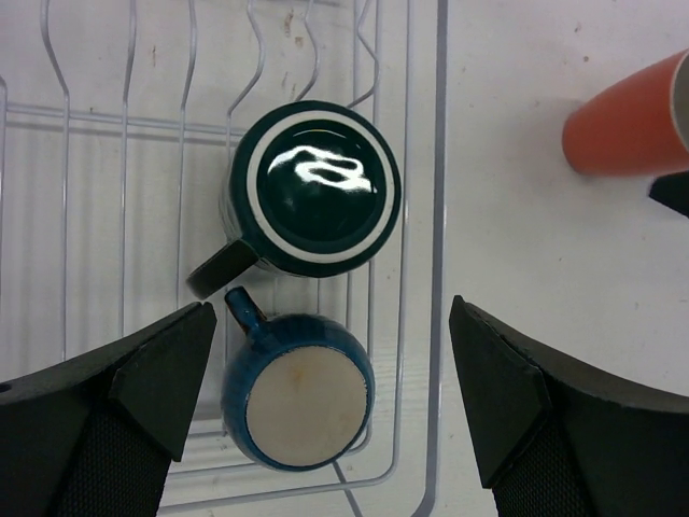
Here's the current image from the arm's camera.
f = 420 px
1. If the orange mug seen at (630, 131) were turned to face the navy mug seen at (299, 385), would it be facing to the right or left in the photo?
left
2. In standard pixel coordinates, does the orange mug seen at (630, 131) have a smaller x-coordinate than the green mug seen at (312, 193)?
no
